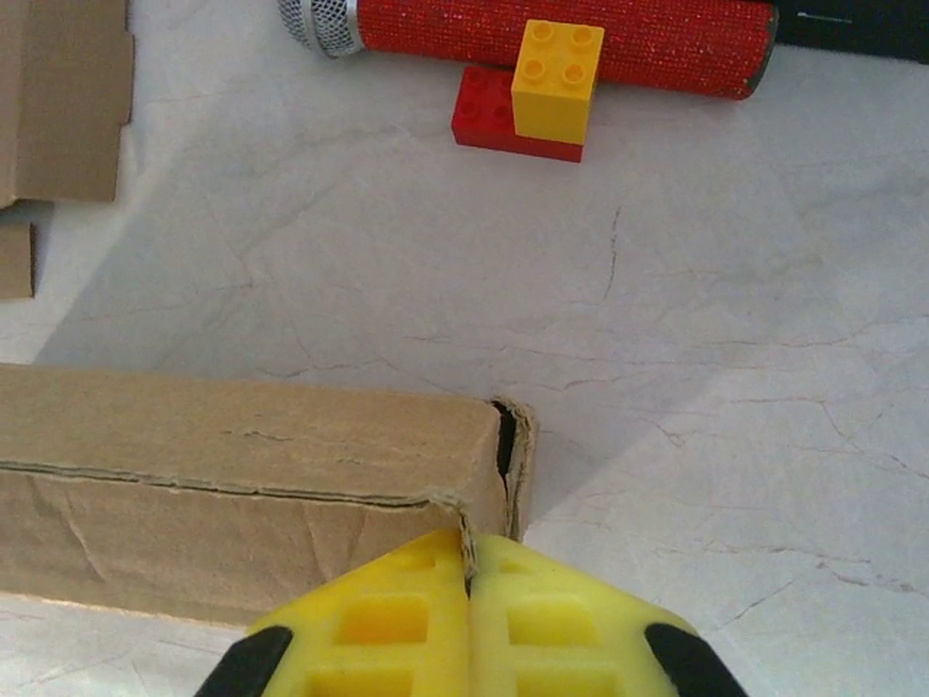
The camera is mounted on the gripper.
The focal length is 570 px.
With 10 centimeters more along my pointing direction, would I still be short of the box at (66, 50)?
Yes.
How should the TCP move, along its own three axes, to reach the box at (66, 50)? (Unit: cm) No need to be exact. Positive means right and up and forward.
(-22, 8, 29)
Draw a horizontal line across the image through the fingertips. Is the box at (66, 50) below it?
No.
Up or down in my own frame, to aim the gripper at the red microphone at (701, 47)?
up
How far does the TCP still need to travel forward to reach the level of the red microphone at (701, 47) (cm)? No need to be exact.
21
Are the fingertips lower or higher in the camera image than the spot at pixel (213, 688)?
Higher.
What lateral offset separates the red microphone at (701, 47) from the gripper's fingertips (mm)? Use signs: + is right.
102
